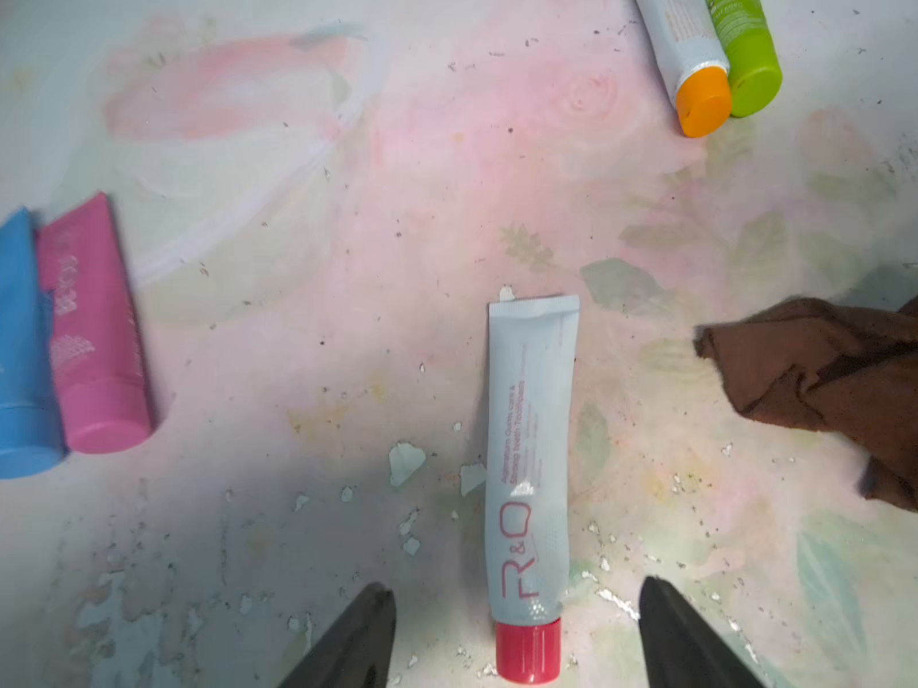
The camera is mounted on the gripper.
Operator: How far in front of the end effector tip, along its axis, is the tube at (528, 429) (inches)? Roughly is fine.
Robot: about 4 in
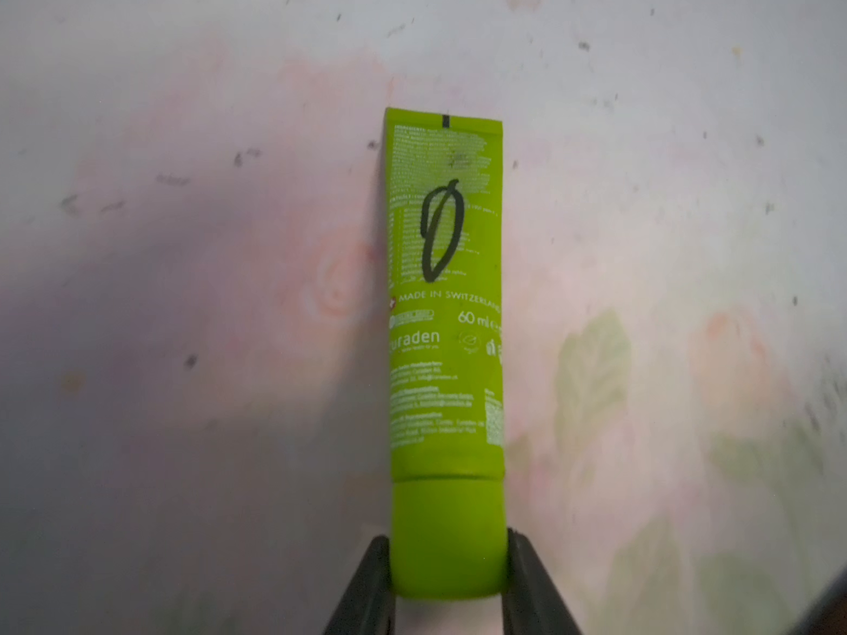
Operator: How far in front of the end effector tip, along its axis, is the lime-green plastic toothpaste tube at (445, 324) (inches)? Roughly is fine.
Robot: about 1 in
